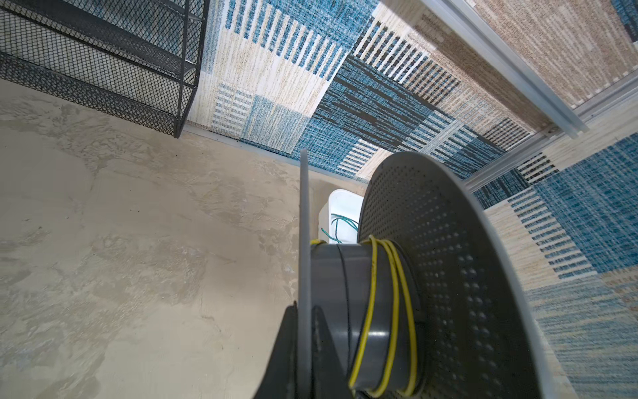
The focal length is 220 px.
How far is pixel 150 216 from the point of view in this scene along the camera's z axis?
0.340 meters

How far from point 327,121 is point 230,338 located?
430 millimetres

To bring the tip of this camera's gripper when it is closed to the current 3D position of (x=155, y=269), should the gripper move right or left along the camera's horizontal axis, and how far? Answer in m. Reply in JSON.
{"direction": "left", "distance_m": 0.207}

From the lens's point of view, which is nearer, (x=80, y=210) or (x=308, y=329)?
(x=308, y=329)

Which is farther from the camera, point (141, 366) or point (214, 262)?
point (214, 262)

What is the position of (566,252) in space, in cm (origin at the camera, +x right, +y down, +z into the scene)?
(59.5, 12.7, 51.0)

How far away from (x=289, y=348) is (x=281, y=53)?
1.434 feet

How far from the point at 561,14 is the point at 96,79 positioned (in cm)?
78.9

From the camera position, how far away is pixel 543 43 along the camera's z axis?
0.410 meters

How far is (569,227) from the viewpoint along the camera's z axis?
1.685ft

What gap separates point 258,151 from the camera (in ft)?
1.720

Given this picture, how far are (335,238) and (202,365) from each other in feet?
0.992

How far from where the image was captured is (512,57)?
14.44 inches

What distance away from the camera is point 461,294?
0.087 meters

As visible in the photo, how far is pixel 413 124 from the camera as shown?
54.4cm

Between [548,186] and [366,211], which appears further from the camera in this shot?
[548,186]

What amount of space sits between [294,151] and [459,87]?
0.389m

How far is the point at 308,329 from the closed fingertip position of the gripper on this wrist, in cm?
2.9

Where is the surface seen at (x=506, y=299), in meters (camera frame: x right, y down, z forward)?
(0.061, 0.030, 0.068)

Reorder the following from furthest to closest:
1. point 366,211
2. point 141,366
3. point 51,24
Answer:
point 51,24 → point 141,366 → point 366,211

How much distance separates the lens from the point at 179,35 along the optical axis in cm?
35.5

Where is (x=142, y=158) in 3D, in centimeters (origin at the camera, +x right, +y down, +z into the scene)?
(-27.9, -5.5, 38.0)

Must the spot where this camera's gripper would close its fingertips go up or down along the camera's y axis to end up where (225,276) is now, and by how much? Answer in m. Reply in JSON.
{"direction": "down", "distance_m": 0.070}

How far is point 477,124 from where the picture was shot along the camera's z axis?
55.4 cm

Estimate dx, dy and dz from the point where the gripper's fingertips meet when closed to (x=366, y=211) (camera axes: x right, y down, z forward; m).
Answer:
(0.051, -0.036, 0.093)

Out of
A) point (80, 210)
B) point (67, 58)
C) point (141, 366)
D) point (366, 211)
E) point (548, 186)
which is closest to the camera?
point (366, 211)

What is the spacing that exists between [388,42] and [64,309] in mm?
580
